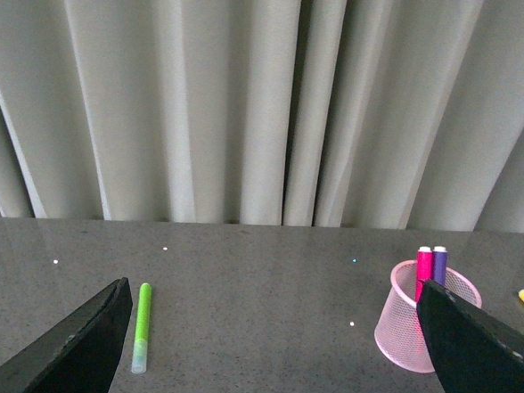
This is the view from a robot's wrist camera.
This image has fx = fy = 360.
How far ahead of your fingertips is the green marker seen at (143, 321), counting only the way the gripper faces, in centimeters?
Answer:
24.1 cm.
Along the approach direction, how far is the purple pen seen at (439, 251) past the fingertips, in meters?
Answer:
0.236 m.
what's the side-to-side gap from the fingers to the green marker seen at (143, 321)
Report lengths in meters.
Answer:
0.127 m left.
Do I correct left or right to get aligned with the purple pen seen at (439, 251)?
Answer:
Right.
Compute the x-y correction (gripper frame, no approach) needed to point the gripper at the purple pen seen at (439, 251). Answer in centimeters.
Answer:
21.0 cm right, 15.3 cm down.
